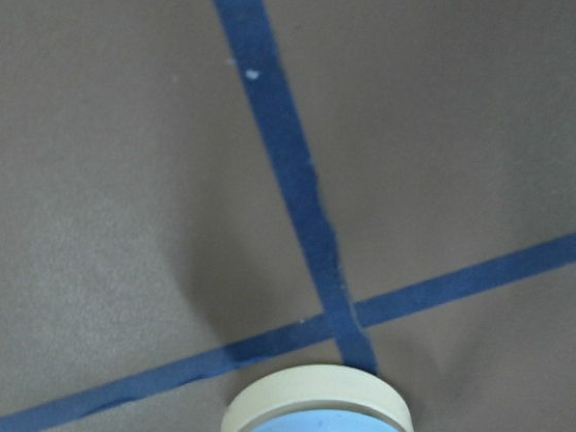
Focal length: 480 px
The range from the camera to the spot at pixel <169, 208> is six inches.
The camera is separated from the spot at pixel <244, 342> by six inches.
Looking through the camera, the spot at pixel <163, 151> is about five inches away.
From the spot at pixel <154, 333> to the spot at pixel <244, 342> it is one inch.
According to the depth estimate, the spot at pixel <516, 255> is six inches from the camera.
